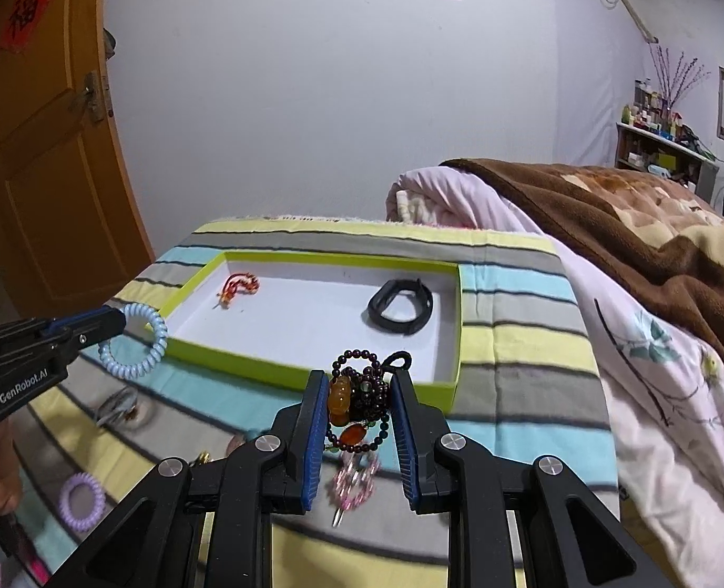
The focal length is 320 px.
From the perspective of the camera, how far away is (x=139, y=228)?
88.8 cm

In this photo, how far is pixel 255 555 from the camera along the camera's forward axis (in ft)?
0.14

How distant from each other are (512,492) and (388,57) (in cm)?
143.7

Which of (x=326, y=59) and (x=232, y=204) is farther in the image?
(x=232, y=204)

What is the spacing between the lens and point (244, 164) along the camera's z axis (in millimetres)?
1197

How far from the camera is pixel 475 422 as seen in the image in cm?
20.2

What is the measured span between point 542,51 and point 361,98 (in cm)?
105.1

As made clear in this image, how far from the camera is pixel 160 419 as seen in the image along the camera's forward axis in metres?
0.21

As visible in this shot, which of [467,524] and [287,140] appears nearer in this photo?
[467,524]

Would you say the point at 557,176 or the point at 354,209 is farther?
the point at 354,209

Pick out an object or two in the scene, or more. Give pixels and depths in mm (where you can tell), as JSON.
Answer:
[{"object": "red knot charm", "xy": [237, 286], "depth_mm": 343}, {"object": "light-blue spiral bracelet", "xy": [134, 347]}, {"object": "lime-green tray", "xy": [300, 373]}, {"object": "wooden door", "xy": [42, 131]}, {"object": "purple spiral tie", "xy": [81, 502]}, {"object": "black band", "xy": [401, 307]}]

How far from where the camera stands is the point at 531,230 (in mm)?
485

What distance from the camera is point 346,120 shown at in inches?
47.09

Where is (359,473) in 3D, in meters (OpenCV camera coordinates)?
(-0.001, 0.112, 0.181)

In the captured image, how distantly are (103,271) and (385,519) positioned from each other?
4.250ft

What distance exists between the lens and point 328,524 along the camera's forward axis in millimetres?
154

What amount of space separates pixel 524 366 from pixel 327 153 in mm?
1247

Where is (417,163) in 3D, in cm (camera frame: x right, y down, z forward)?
(25.2, -59.4, 137.1)
